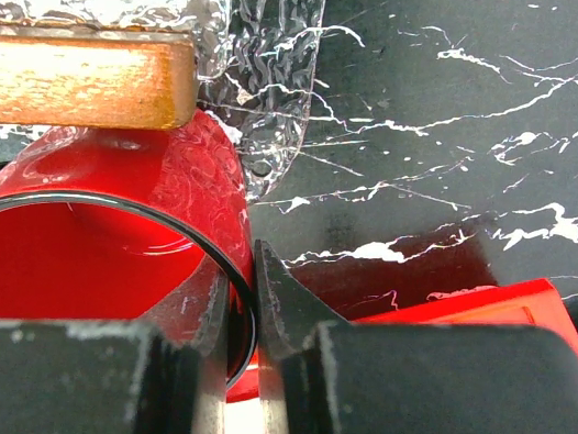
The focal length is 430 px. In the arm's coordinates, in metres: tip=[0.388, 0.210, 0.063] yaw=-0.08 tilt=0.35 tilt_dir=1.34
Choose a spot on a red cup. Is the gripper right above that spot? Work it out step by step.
Red cup: at (99, 220)
Spot straight below the gripper: (244, 250)
Error right in the image ≈ -0.061 m
Error up in the image ≈ -0.008 m (as if seen from straight overhead; perspective puts the point's pixel above the landing spot)
Image right, in the arm's axes = (cos(yaw), sin(yaw)) = (cos(-0.08), sin(-0.08)) = (0.997, -0.080)
Image up, in the arm's axes = (-sin(yaw), cos(yaw)) = (0.080, 0.997)
Move = error right × image right + error up × image up = -0.061 × (0.997, -0.080) + (-0.008) × (0.080, 0.997) = (-0.061, -0.003) m
Goal = tip + move = (0.388, 0.210) + (-0.061, -0.003) = (0.327, 0.207) m
Distance to move = √((-0.061)² + (-0.003)²) = 0.061 m
Lined up (within 0.02 m)? 0.061 ≥ 0.02, so no
